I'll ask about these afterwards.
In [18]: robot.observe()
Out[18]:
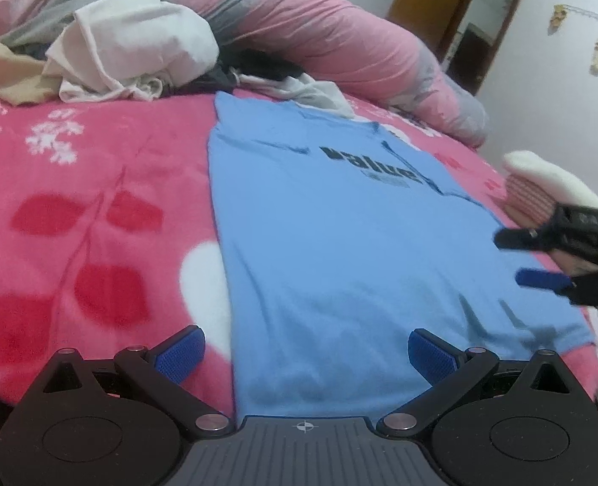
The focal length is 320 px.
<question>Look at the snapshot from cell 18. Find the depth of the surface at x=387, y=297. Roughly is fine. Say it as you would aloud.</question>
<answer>Twenty-two centimetres</answer>
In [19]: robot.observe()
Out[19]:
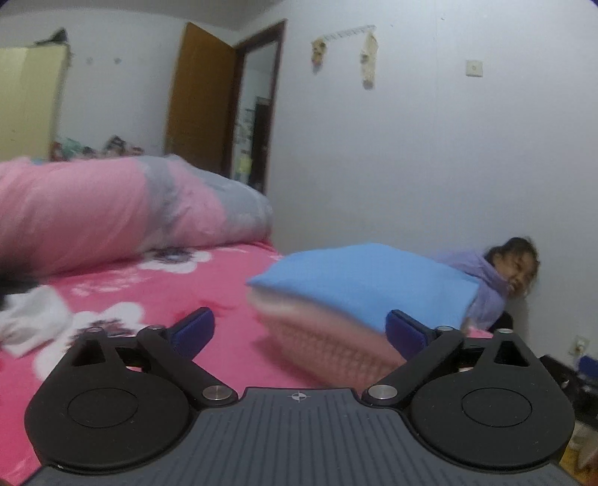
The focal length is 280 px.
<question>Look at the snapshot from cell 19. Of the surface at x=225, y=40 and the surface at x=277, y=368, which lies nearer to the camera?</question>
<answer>The surface at x=277, y=368</answer>
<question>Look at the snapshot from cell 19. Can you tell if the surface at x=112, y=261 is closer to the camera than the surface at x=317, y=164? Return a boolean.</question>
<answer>True</answer>
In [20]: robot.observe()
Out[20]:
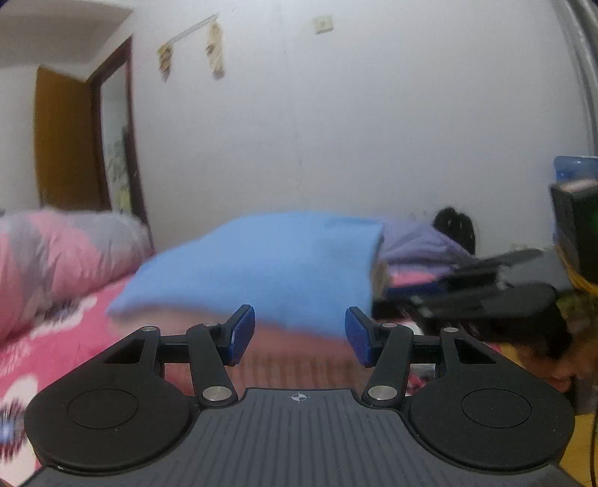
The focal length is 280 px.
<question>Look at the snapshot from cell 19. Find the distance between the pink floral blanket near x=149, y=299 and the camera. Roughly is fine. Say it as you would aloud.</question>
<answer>Fifty-three centimetres</answer>
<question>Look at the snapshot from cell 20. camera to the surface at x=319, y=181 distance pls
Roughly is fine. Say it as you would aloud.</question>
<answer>One hundred twenty-four centimetres</answer>
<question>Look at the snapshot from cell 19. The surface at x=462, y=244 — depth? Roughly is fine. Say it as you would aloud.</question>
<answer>One hundred thirteen centimetres</answer>
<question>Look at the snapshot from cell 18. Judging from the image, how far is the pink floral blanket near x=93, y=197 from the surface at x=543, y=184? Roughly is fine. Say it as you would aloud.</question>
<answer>Seventy-three centimetres</answer>
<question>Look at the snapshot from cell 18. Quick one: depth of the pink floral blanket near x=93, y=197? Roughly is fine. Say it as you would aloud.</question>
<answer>Twenty centimetres</answer>
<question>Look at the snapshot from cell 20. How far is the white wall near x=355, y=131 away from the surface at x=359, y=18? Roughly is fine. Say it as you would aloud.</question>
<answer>Fifty-five centimetres</answer>
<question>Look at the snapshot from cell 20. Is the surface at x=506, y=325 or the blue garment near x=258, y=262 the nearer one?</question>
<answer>The surface at x=506, y=325</answer>
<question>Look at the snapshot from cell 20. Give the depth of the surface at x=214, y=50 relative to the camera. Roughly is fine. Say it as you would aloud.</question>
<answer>One hundred twenty centimetres</answer>
